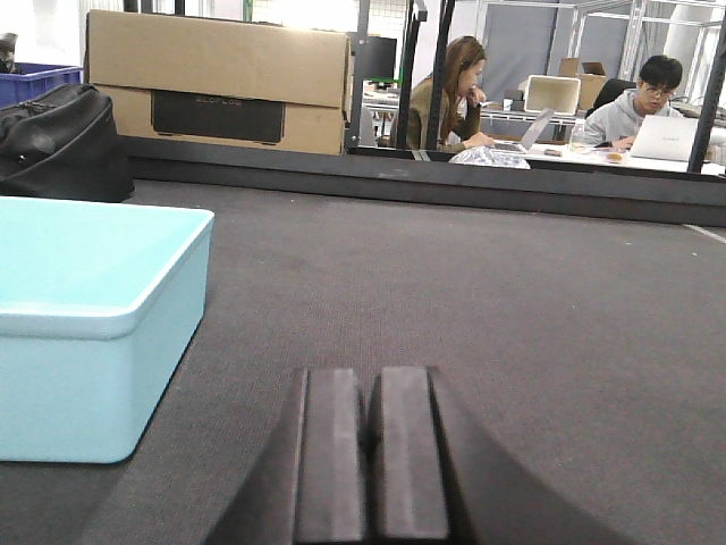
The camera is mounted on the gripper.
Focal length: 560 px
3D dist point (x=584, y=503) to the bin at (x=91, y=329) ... 30 cm.
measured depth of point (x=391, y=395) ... 10 cm.
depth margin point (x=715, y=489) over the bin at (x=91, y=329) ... 6 cm.
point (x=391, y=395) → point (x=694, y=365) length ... 53 cm.
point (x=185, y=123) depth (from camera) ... 109 cm.
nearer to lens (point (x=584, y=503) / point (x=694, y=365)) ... Point (x=584, y=503).
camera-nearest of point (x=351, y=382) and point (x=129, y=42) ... Point (x=351, y=382).
